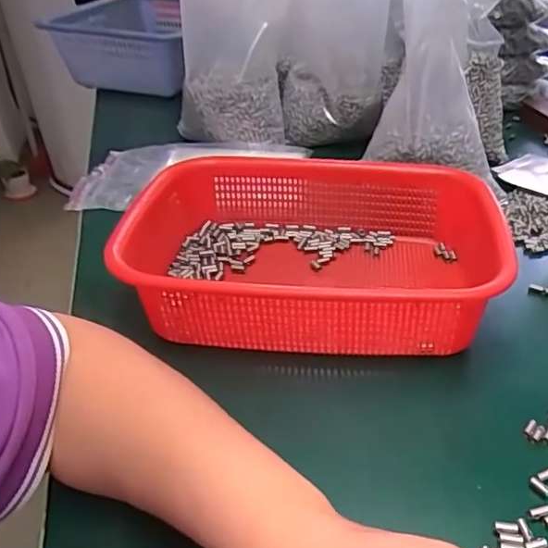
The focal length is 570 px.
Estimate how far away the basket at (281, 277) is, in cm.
48.3
